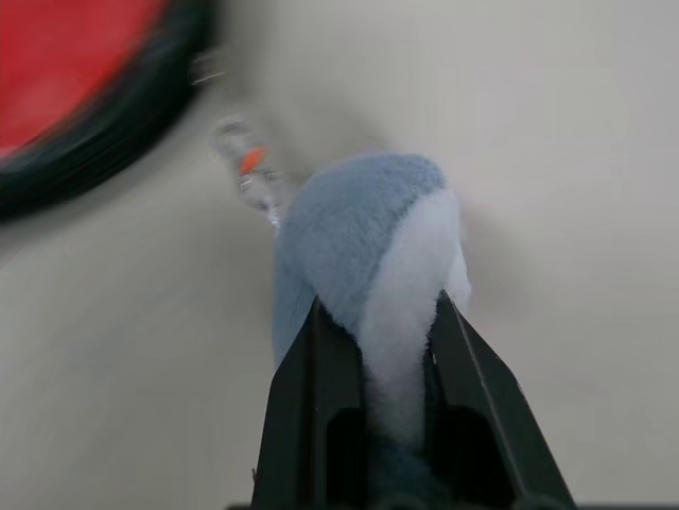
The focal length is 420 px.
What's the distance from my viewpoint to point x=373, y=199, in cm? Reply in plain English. Seen from the camera, point x=373, y=199 lies at a depth of 7.7 cm.
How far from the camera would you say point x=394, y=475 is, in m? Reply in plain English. From the viewpoint of this photo, point x=394, y=475 is 0.062 m away.
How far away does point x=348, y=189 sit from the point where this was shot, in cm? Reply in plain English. From where the picture was taken, point x=348, y=189 is about 8.2 cm away.
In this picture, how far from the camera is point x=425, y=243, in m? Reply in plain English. Measured from the camera, point x=425, y=243 is 0.072 m away.
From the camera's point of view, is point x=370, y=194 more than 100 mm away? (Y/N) N.
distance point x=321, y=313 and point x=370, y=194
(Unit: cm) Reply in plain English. The segment joining point x=321, y=313 and point x=370, y=194 has a length of 2.5 cm.
